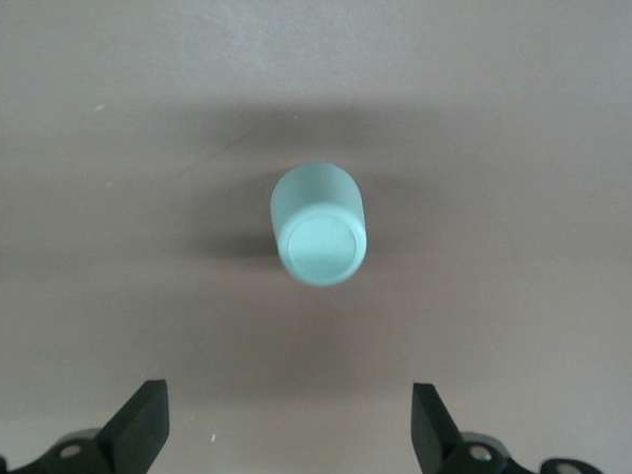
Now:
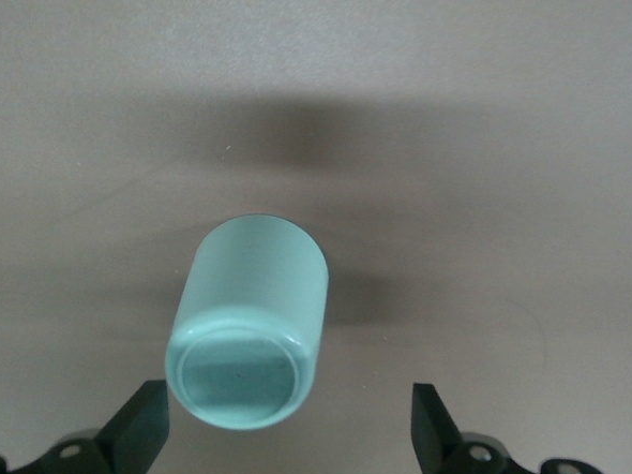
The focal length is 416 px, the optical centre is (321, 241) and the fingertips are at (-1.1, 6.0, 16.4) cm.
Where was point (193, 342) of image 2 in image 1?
[295, 228]
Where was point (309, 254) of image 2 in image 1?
[352, 186]
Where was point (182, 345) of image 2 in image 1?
[290, 231]
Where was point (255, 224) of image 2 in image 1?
[315, 167]
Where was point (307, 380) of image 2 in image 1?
[362, 249]
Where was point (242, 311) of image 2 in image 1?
[323, 207]
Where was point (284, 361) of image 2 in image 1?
[349, 235]
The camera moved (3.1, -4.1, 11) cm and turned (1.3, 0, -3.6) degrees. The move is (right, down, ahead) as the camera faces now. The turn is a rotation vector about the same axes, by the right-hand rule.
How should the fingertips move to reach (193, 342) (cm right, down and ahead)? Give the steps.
Match in image 1: (295, 228)
Lens distortion: small
With the camera's turn undone = (295, 228) rotated by (-1.3, 0, 3.6) degrees = (296, 236)
Parallax in y = 236 - 342 = -106 px
Pixels from centre = 236 - 241 = -5 px
Depth = (focal length * move down - pixels from centre * move ahead) / parallax = (416 * (-4.1) - (-5) * 11) / (-106) = (-1705.6 - (-55)) / (-106) = -1650.6 / (-106) = 15.6 cm
Right of the camera = (x - centre x) * depth / focal length = (193 - 321) * 15.6 / 416 = -4.8 cm
Down from the camera = (y - centre y) * depth / focal length = (342 - 241) * 15.6 / 416 = 3.8 cm
From the fingertips = (right, down, depth) - fingertips = (-4.8, 3.8, 15.6) - (-1.1, 6.0, 16.4) = (-3.7, -2.2, -0.8) cm
Is that point where the fingertips would close? no
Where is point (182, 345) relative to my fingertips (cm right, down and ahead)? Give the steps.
Match in image 1: (290, 231)
Lens distortion: small
With the camera's turn undone = (290, 231) rotated by (-1.3, 0, 3.6) degrees = (290, 239)
Parallax in x = 290 - 182 = 108 px
Pixels from centre = 290 - 321 = -31 px
Depth = (focal length * move right - pixels from centre * move ahead) / parallax = (416 * 3.1 - (-31) * 11) / 108 = (1289.6 - (-341)) / 108 = 1630.6 / 108 = 15.1 cm
Right of the camera = (x - centre x) * depth / focal length = (182 - 321) * 15.1 / 416 = -5.0 cm
Down from the camera = (y - centre y) * depth / focal length = (345 - 241) * 15.1 / 416 = 3.8 cm
From the fingertips = (right, down, depth) - fingertips = (-5.0, 3.8, 15.1) - (-1.1, 6.0, 16.4) = (-3.9, -2.2, -1.3) cm
Is that point where the fingertips would close? no
